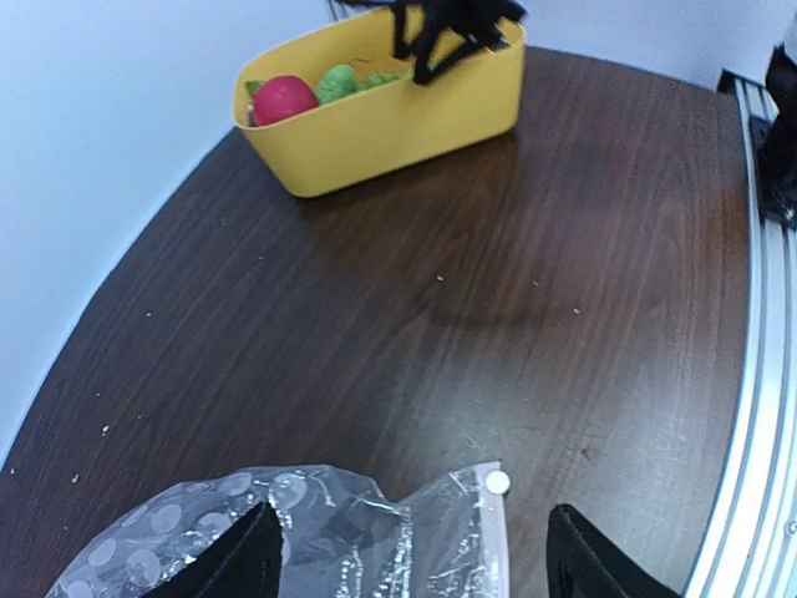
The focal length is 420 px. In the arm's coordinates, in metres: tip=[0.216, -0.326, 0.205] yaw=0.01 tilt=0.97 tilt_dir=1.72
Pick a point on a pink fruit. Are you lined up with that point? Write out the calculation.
Pink fruit: at (283, 99)
Where the gripper would land if lowered straight down: (467, 531)
Error right in the picture ≈ -0.156 m
Error up in the picture ≈ 0.385 m
Picture right, in the arm's axes = (cos(yaw), sin(yaw)) = (cos(0.01), sin(0.01)) = (1.000, 0.010)
Picture up, in the arm's axes = (-sin(yaw), cos(yaw)) = (-0.010, 1.000)
Move = error right × picture right + error up × picture up = -0.156 × (1.000, 0.010) + 0.385 × (-0.010, 1.000) = (-0.160, 0.383) m
Target = tip + move = (0.216, -0.326) + (-0.160, 0.383) = (0.056, 0.057) m
Length of the move = √((-0.160)² + 0.383²) = 0.415 m
Lined up (within 0.02 m)? 0.415 ≥ 0.02, so no
